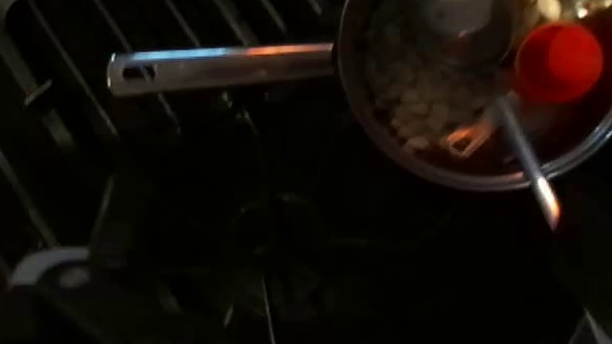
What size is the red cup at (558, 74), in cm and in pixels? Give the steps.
Physical size: about 5.3 cm
Opposite edges: (558, 23), (558, 102)
Apparent size = 102 - 23 = 79 px
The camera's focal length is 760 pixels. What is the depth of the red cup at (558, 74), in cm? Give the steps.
Distance = focal length * physical size / apparent size = 760 * 5.3 / 79 = 51.0 cm
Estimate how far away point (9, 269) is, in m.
0.804
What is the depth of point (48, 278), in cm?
11.5
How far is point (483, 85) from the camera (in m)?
0.541
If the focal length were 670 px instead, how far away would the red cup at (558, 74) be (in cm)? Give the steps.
Distance = focal length * physical size / apparent size = 670 * 5.3 / 79 = 44.9 cm
